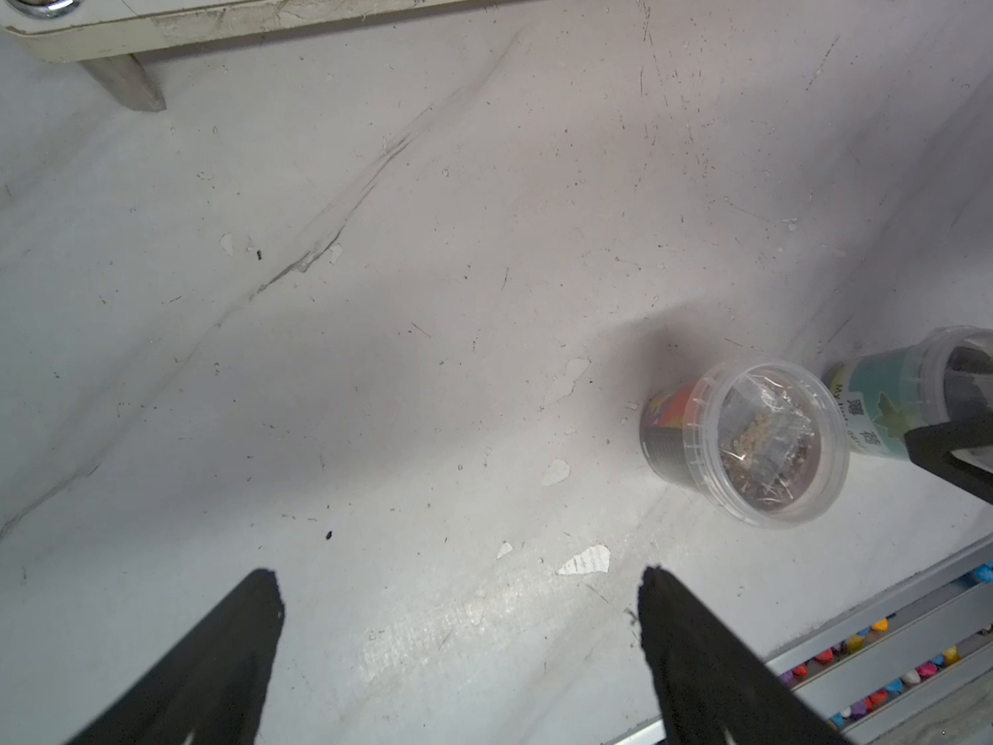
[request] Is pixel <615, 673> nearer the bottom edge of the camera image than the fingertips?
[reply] yes
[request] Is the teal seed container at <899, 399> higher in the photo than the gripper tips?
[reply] yes
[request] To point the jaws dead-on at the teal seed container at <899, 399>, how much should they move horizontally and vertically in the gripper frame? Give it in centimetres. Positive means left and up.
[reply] (-21.9, -3.7)
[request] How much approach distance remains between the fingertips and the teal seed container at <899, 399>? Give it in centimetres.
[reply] 12.6
